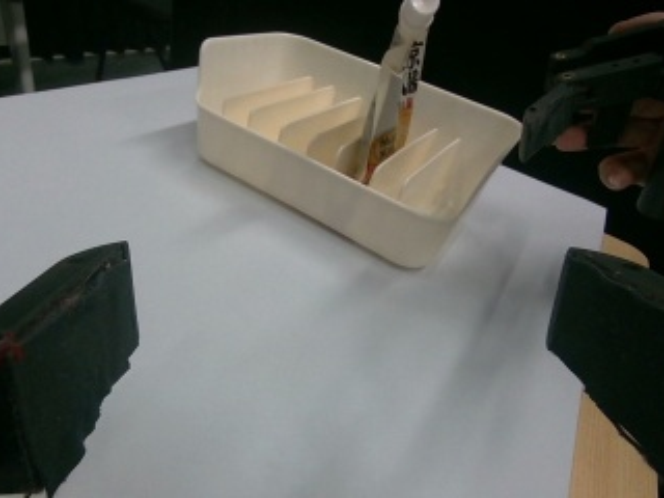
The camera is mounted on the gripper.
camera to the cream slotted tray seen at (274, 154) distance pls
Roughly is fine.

13 inches

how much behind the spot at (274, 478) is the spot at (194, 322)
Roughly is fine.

2 inches

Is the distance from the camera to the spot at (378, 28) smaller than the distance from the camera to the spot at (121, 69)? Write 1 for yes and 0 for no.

1

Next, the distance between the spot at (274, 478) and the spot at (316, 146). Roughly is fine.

8 inches

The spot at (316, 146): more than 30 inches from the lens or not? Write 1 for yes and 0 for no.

0

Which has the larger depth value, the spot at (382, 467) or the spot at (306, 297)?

The spot at (306, 297)

